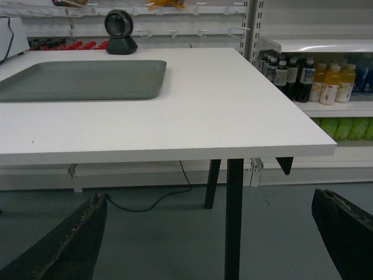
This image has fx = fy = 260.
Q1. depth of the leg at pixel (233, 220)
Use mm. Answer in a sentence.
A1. The leg at pixel (233, 220) appears at a camera distance of 668 mm.

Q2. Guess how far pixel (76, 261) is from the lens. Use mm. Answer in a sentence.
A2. Along the camera's viewing axis, pixel (76, 261) is 76 mm out.

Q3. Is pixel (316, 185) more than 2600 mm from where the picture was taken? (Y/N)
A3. N

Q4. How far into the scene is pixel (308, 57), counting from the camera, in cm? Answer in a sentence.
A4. Looking through the camera, pixel (308, 57) is about 127.0 cm away.

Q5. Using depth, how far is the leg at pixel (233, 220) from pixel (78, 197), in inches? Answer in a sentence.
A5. As the crow flies, the leg at pixel (233, 220) to pixel (78, 197) is 37.7 in.

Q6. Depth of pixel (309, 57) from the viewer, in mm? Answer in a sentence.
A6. Seen from the camera, pixel (309, 57) lies at a depth of 1269 mm.

